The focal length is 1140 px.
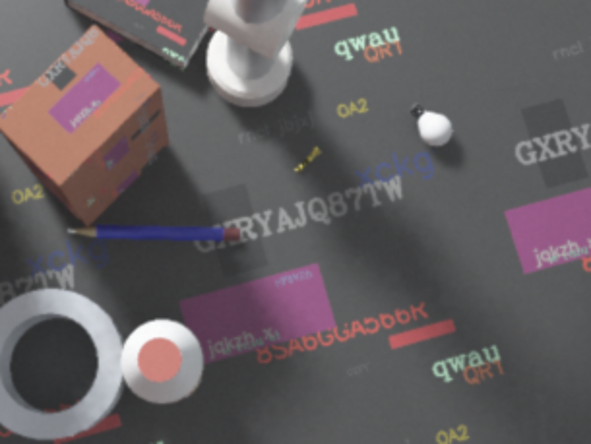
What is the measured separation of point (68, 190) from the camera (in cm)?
78.9

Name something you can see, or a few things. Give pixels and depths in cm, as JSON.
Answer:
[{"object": "pen", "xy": [159, 233], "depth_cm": 92.8}]

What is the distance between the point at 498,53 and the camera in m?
0.985

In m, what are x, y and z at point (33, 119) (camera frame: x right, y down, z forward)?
(-0.178, -0.070, 0.765)

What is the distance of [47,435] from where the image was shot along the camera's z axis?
0.861m

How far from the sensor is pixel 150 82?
77.5 cm

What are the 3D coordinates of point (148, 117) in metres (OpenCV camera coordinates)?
(-0.106, -0.075, 0.814)

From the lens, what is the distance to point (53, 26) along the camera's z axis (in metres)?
0.959

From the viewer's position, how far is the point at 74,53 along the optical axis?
30.48 inches

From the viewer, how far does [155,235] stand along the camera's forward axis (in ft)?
3.045

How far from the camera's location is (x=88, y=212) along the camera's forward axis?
2.932ft
